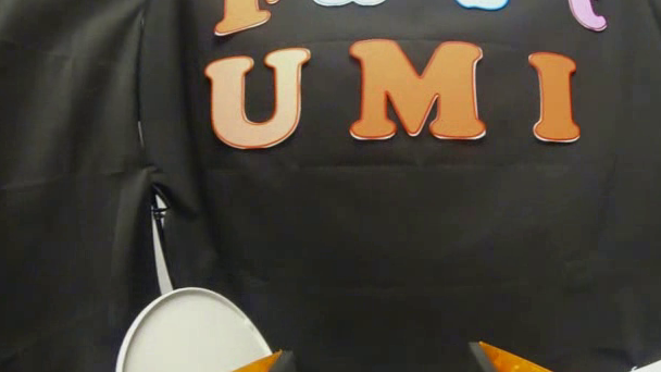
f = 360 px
depth of pixel (x=587, y=345) Answer: 38.3 inches
Along the viewing direction, how far away is pixel (x=519, y=2)? Answer: 37.9 inches
Please tell me the depth of pixel (x=637, y=351) as seen from the camera. Answer: 35.4 inches
Are the camera and pixel (x=258, y=214) separated by more than 110 inches? Write 1 for yes and 0 for no. Answer: 0
Distance of pixel (x=626, y=177) from the lens? Answer: 36.2 inches
